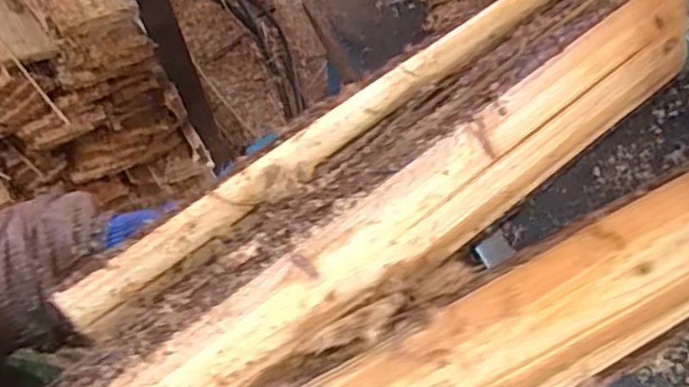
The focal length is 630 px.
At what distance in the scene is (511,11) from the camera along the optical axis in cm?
43.1

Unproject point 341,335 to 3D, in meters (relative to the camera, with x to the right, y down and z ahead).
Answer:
(-0.002, 0.085, 0.379)

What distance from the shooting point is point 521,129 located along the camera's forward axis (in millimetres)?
418

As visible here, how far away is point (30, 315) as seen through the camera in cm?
38.1

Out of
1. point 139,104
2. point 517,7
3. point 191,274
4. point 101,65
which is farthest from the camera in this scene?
point 139,104

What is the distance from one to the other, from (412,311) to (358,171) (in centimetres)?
9.5

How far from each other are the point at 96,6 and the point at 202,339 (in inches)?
17.16

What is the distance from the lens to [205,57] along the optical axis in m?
1.457

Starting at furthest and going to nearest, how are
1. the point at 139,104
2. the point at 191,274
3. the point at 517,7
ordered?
1. the point at 139,104
2. the point at 517,7
3. the point at 191,274

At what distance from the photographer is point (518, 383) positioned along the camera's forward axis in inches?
15.02

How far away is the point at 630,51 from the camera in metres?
0.443

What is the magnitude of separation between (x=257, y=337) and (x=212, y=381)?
3.6 centimetres

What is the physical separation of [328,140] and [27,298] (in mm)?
204

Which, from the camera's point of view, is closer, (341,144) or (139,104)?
(341,144)

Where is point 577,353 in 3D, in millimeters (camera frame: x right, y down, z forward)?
(144, 99, 391)

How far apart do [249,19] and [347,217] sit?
121.0 cm

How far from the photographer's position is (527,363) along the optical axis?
387 mm

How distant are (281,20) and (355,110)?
3.714ft

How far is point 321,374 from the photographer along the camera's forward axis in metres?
0.378

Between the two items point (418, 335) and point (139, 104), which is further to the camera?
point (139, 104)

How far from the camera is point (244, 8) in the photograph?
4.882 feet

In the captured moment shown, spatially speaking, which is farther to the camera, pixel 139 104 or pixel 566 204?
pixel 139 104

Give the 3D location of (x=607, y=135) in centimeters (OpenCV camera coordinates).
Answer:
(19.8, -4.3, 47.9)
